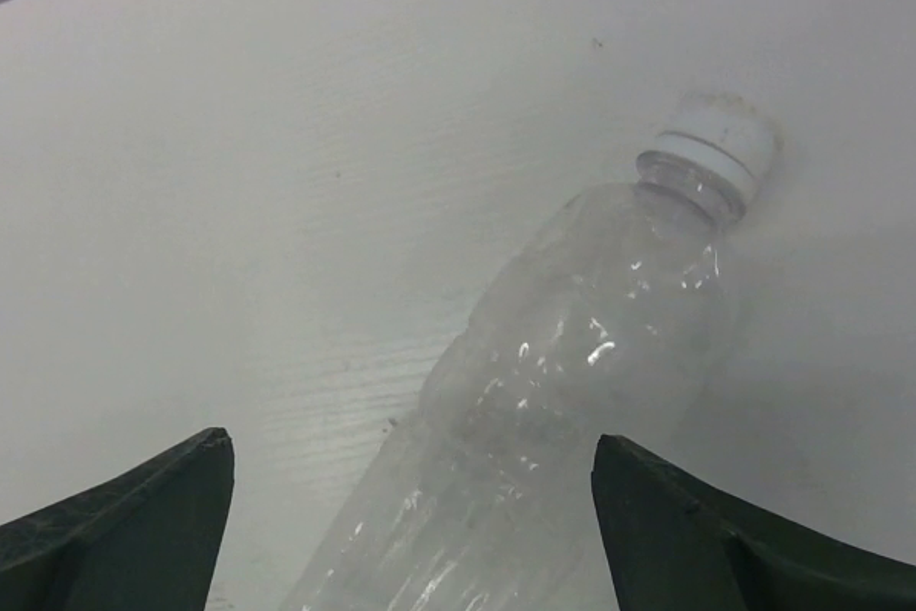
The fingertips would come level with the white cap after a forward move of 96 millimeters.
Along the tool axis, the bottle sits beyond the tool tip by 58 millimeters.
The left/right displacement of the bottle relative to the tool tip is 56 millimeters right.
The left/right gap between the gripper fingers and the white cap measures 92 millimeters right.
